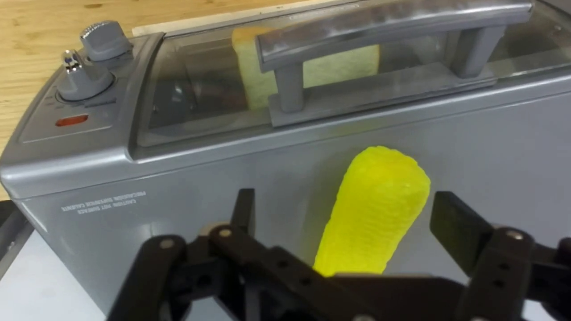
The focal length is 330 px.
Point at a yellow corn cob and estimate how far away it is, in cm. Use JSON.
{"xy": [385, 184], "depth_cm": 16.7}
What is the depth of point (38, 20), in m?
0.359
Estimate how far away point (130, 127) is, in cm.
19.6
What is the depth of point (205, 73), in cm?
25.4
